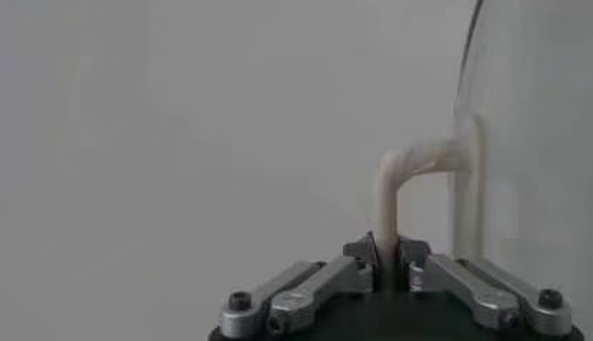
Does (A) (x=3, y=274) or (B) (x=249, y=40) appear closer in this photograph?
(B) (x=249, y=40)

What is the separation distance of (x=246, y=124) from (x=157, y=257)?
192mm

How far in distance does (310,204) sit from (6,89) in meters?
0.371

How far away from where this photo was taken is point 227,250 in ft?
1.911

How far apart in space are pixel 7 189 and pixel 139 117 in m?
0.176

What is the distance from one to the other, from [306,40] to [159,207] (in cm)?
26.1

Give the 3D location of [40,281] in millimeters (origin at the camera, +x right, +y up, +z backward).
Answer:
(-301, -131, -609)

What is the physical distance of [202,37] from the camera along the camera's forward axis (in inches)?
21.29

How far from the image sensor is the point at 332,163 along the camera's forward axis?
1.833 ft

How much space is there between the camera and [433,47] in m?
0.516

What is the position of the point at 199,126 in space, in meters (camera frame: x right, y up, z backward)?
(-0.110, 0.052, -0.560)

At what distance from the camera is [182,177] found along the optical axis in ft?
1.878

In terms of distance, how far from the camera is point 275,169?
0.562 meters

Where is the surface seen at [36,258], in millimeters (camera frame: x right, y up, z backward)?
(-304, -103, -604)

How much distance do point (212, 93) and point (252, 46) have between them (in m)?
0.071

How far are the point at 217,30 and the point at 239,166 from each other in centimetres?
15.7

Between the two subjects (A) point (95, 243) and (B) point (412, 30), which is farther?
(A) point (95, 243)

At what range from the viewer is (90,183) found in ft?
1.912

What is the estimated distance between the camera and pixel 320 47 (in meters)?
0.528

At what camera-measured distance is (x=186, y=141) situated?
56.4 cm
